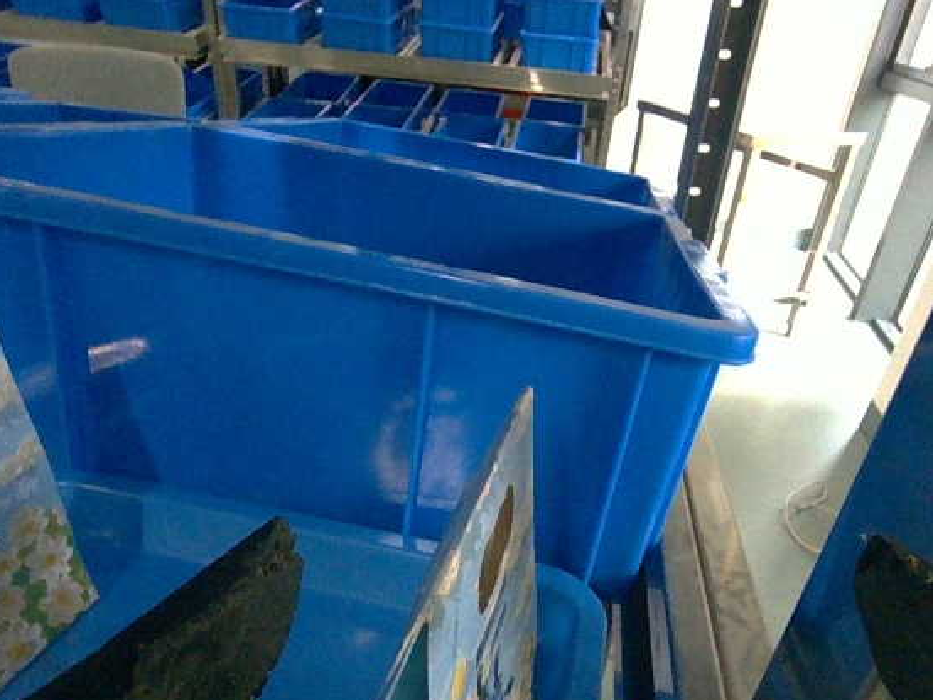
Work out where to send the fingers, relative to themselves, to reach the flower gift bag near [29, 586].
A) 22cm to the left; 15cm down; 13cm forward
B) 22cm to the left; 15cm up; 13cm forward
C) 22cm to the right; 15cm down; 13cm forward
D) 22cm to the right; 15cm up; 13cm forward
A)

